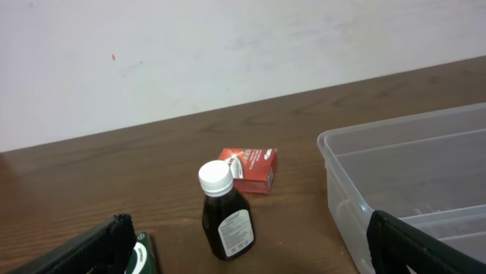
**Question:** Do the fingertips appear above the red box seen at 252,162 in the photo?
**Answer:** No.

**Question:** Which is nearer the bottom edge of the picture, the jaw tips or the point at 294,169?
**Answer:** The jaw tips.

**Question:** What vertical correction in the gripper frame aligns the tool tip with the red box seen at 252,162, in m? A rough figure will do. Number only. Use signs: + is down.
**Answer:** 0.11

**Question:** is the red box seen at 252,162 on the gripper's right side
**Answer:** Yes.

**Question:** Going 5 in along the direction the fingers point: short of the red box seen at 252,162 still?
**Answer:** Yes.

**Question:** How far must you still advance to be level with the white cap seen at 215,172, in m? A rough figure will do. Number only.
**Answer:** 0.11

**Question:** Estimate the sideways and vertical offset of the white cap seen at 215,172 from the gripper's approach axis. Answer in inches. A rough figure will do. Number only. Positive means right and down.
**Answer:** (-1, 2)

